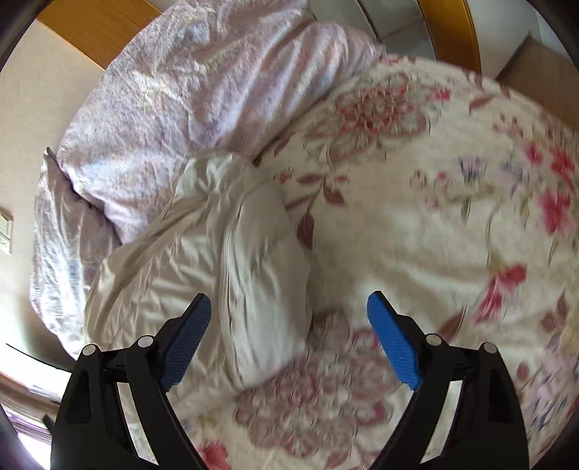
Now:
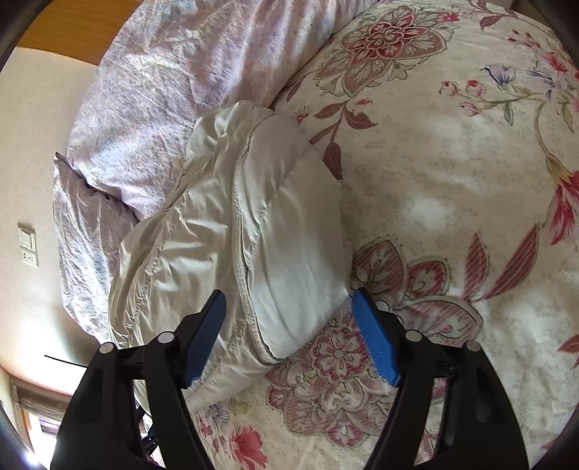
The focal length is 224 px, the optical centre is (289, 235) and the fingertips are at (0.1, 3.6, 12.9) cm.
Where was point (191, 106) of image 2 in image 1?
[186, 142]
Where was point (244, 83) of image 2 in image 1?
[238, 130]
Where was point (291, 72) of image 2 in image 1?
[283, 125]
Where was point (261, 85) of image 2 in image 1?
[253, 135]
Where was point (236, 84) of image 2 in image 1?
[230, 129]
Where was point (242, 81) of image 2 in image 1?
[237, 128]
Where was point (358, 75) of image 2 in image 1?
[342, 147]
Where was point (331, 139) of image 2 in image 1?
[308, 209]
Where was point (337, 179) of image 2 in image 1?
[307, 250]
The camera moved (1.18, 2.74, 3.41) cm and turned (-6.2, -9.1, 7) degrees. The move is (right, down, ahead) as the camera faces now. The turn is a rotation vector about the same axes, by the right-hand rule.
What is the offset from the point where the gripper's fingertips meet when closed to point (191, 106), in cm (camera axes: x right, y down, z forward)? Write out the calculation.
Match in image 1: (186, 142)
Lens distortion: too large to triangulate
Depth by eye ≈ 24.0 cm
Right of the camera ≈ -12.9 cm
Down from the camera ≈ -17.1 cm
Offset = (right, down, depth) − fingertips = (-12.9, -17.1, 24.0) − (0.1, 3.6, 12.9) = (-13.0, -20.7, 11.1) cm
If I closed now, would that point be between the fingertips? no
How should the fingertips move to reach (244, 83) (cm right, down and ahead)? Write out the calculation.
Match in image 1: (238, 130)
Lens distortion: too large to triangulate
Depth by eye ≈ 23.2 cm
Right of the camera ≈ -5.6 cm
Down from the camera ≈ -19.2 cm
Offset = (right, down, depth) − fingertips = (-5.6, -19.2, 23.2) − (0.1, 3.6, 12.9) = (-5.7, -22.8, 10.3) cm
If I closed now, would that point be between the fingertips? no
